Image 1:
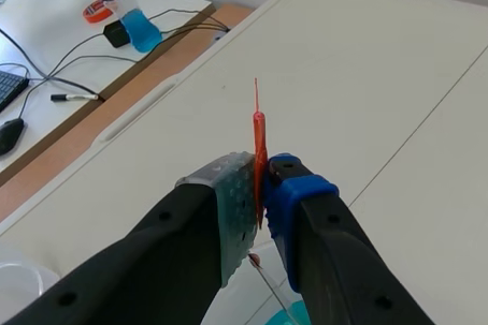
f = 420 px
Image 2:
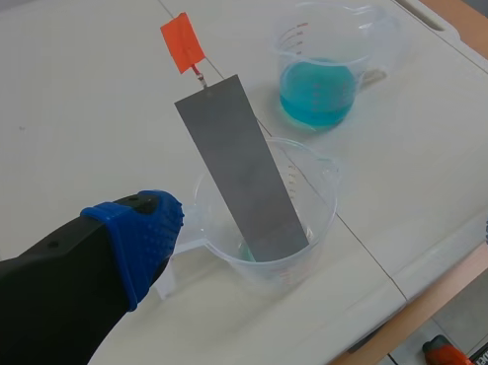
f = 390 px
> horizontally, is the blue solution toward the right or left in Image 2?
right
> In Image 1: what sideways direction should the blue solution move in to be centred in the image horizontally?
right
